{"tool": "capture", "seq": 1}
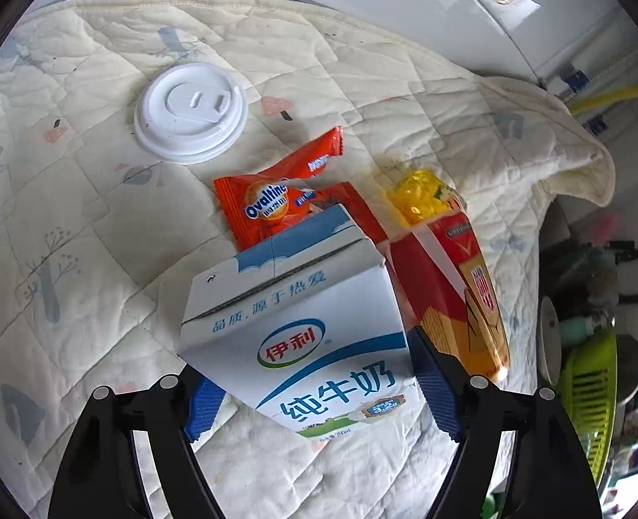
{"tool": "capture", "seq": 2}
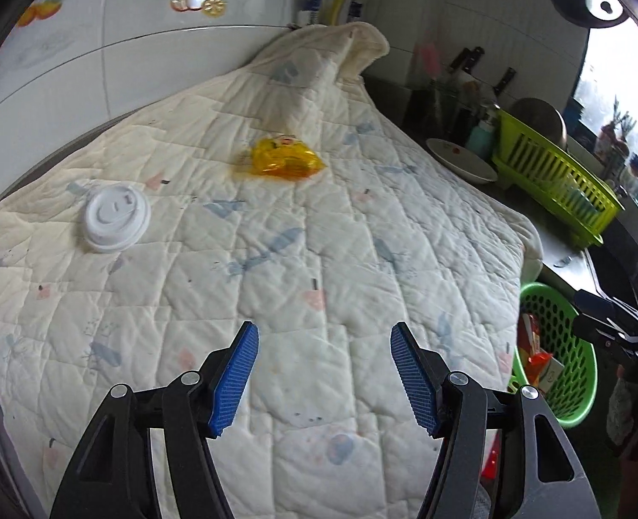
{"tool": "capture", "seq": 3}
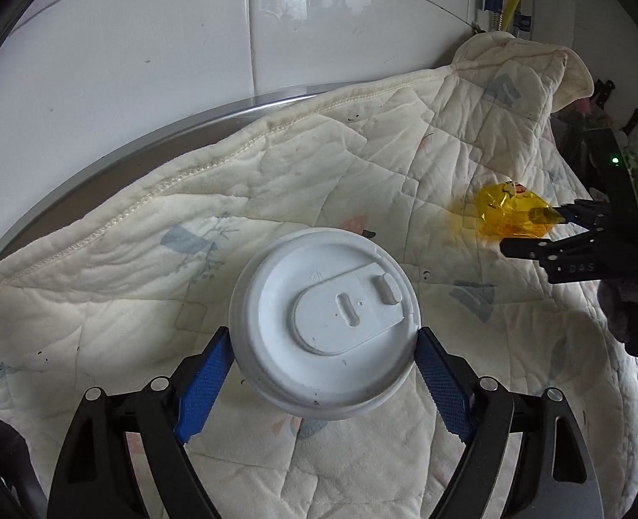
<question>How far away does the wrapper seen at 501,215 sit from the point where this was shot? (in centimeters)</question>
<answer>about 20.3 cm</answer>
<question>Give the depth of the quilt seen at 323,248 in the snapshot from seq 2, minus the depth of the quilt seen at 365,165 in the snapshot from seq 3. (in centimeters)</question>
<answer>8.2 cm</answer>
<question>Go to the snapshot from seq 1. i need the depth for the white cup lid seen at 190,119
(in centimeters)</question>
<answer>about 15.1 cm</answer>
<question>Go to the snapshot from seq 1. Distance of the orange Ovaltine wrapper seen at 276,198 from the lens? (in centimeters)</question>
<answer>about 16.7 cm</answer>
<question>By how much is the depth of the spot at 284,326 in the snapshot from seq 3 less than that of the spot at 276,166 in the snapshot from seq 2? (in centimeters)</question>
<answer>24.7 cm</answer>
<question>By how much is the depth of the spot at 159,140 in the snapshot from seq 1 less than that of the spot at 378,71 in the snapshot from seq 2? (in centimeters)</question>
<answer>43.4 cm</answer>
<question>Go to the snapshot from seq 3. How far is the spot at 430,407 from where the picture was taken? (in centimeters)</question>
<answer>about 12.2 cm</answer>
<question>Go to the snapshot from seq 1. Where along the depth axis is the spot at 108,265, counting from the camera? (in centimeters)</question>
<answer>about 12.0 cm</answer>
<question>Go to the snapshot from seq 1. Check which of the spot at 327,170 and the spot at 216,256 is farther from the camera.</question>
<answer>the spot at 327,170</answer>
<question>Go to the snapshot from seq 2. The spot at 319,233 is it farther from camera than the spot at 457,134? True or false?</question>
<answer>false</answer>
